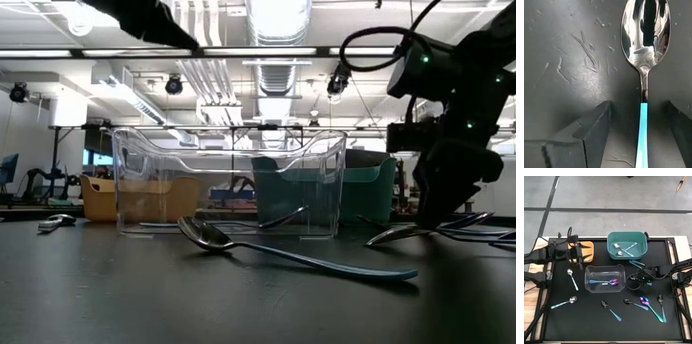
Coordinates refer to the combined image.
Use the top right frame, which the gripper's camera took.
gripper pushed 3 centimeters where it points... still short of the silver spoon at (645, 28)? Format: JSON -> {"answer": false}
